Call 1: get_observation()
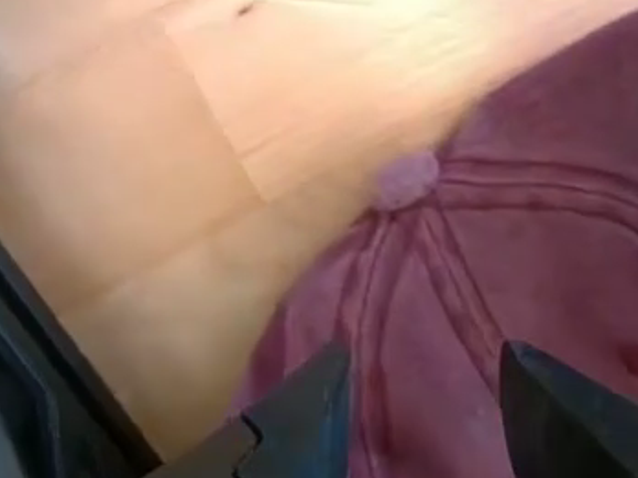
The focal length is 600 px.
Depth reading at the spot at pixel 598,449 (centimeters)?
6.3 cm
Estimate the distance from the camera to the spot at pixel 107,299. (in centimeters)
14.1 cm
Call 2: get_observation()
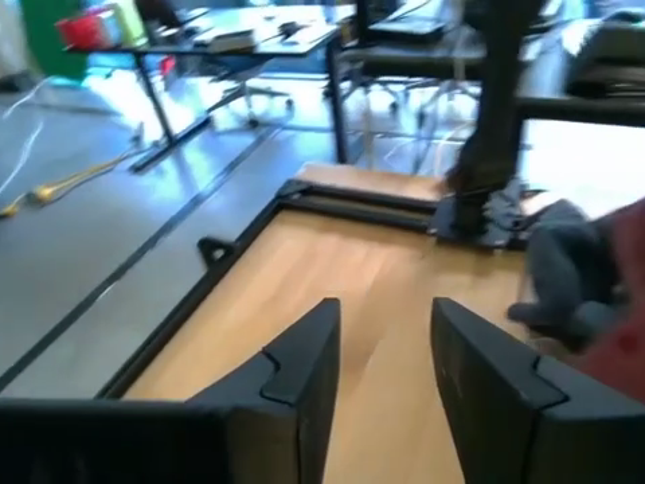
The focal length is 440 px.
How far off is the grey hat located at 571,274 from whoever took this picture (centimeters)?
42.3 cm
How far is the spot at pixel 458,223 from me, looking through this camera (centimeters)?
70.6 cm
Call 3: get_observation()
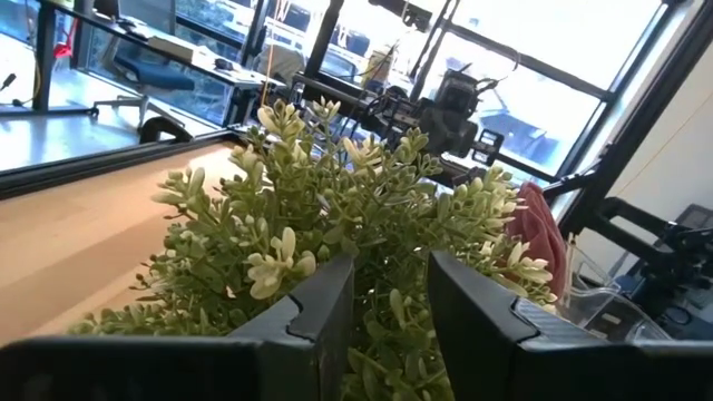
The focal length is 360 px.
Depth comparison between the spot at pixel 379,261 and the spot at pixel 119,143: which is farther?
the spot at pixel 119,143
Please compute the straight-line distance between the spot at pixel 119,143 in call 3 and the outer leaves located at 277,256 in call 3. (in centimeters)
337.3 cm
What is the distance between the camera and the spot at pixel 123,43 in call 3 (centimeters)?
293.0 cm
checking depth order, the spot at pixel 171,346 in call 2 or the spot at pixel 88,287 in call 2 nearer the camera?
the spot at pixel 171,346 in call 2
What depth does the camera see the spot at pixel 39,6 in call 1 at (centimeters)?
12.5 cm
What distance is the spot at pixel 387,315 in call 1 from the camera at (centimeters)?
13.5 cm
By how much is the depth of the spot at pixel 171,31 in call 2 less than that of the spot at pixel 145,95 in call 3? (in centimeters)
71.1 cm
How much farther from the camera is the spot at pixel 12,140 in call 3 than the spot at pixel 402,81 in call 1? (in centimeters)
214.4 cm
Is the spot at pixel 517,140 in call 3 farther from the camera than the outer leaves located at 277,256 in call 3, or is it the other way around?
the spot at pixel 517,140 in call 3
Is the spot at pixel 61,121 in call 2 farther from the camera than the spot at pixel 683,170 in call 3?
yes
